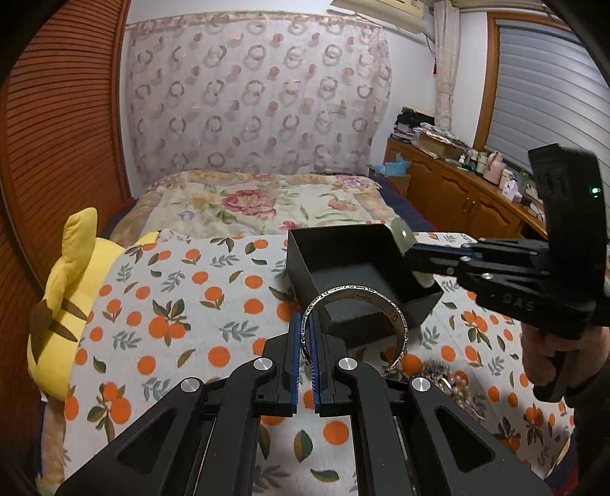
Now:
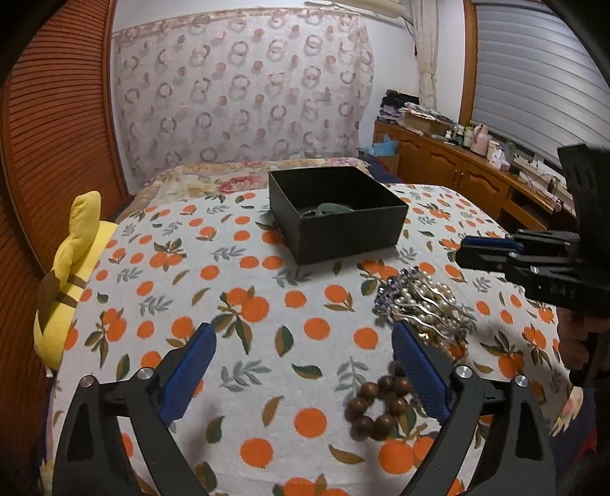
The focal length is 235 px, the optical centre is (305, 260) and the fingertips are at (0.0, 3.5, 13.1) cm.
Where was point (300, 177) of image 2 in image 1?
[323, 236]
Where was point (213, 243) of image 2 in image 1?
[221, 313]
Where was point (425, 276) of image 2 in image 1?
[446, 368]
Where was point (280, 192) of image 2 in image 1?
[300, 257]
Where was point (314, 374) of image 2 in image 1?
[332, 477]
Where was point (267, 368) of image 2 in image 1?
[287, 473]
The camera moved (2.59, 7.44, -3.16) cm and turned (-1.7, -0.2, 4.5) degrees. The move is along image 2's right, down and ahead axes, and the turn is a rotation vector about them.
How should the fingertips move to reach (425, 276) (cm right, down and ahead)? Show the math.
In image 1: (446, 368)
Lens distortion: too large to triangulate
Depth by eye ~ 20.9 cm
Right of the camera ~ 11.8 cm
Down from the camera ~ 1.6 cm
From the fingertips = (right, down, depth) - fingertips = (11.8, 1.6, 20.9) - (0.0, 3.5, 13.1) = (11.8, -1.9, 7.8) cm
Is that point where the fingertips would close? no
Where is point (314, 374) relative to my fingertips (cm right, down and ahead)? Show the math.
In image 1: (332, 477)
Lens distortion: too large to triangulate
Depth by eye ~ 15.2 cm
Right of the camera ~ 0.7 cm
Down from the camera ~ 8.0 cm
From the fingertips = (right, down, depth) - fingertips = (0.7, 8.0, 15.2) - (0.0, 3.5, 13.1) = (0.7, 4.5, 2.1) cm
Is that point where the fingertips would close? no
